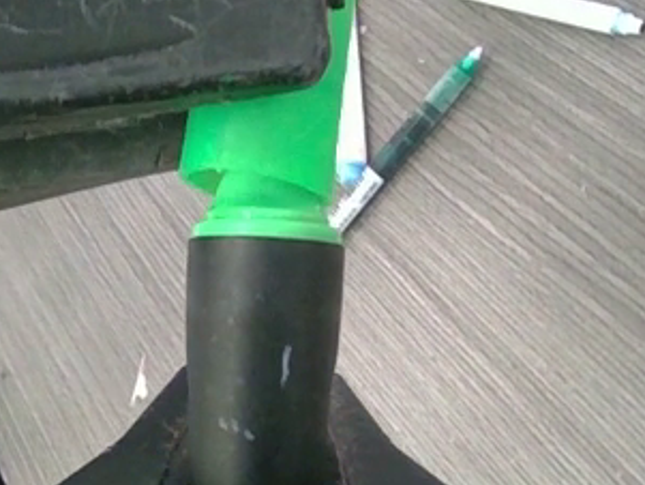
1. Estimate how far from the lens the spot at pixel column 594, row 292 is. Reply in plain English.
Looking through the camera, the spot at pixel column 594, row 292 is about 0.312 m away.
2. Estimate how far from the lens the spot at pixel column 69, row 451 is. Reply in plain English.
Looking through the camera, the spot at pixel column 69, row 451 is about 0.442 m away.
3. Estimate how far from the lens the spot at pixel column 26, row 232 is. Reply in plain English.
Looking through the camera, the spot at pixel column 26, row 232 is about 0.510 m away.
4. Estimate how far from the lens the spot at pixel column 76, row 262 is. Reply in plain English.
Looking through the camera, the spot at pixel column 76, row 262 is about 0.477 m away.
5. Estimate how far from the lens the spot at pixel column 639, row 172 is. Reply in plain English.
Looking through the camera, the spot at pixel column 639, row 172 is about 0.315 m away.
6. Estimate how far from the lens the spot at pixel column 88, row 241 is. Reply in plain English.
Looking through the camera, the spot at pixel column 88, row 241 is about 0.475 m away.
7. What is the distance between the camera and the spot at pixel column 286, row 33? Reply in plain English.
The spot at pixel column 286, row 33 is at a depth of 0.087 m.
